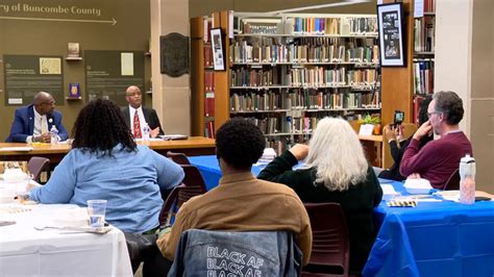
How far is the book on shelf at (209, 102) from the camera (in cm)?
1132.0
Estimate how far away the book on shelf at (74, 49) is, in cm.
1270.3
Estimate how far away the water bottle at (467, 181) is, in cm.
396.9
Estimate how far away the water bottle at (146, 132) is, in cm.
907.0
